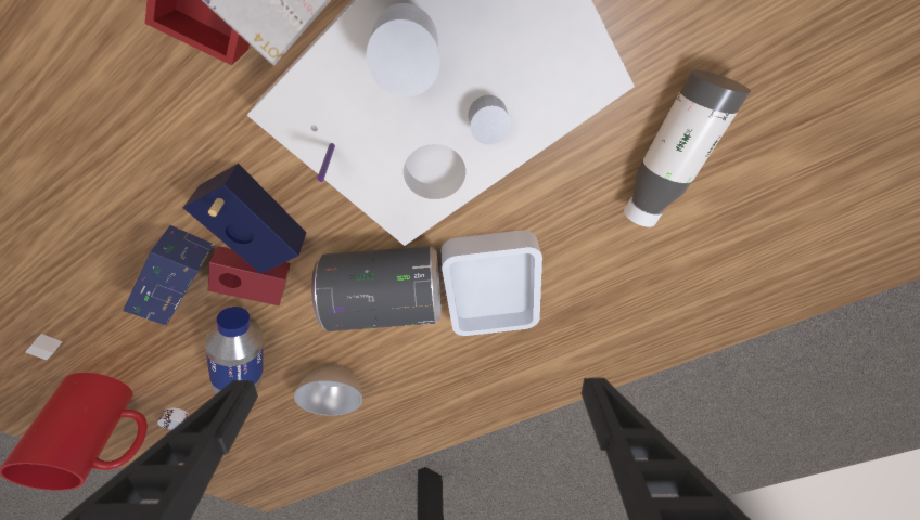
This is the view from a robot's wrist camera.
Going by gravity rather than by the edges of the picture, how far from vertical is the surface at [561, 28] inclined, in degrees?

Approx. 90°.

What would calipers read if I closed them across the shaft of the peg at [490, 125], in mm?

Approx. 28 mm.

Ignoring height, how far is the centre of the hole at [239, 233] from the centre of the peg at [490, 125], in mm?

Approx. 226 mm.

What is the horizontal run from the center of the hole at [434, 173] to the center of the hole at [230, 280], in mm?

Approx. 229 mm.

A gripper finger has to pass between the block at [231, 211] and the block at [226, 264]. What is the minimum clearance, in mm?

Approx. 11 mm.

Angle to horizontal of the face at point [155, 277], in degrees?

Approx. 0°.

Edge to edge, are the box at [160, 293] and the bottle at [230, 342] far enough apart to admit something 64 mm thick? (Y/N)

N.

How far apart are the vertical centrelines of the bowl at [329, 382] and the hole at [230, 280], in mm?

Approx. 208 mm.

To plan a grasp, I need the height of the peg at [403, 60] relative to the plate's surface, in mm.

Approx. 40 mm.

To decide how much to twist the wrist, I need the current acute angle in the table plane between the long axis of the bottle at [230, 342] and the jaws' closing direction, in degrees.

Approx. 73°.

